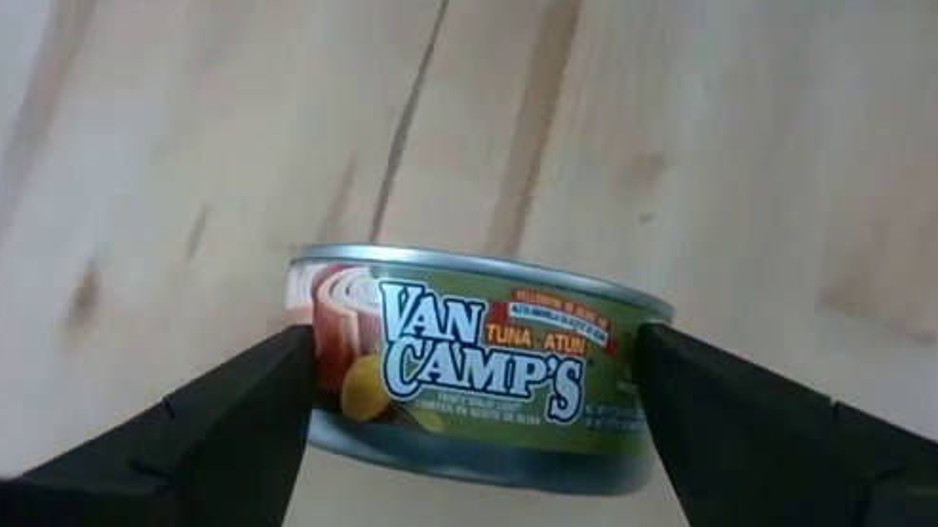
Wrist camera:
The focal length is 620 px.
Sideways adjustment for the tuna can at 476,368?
Left by 0.2 cm
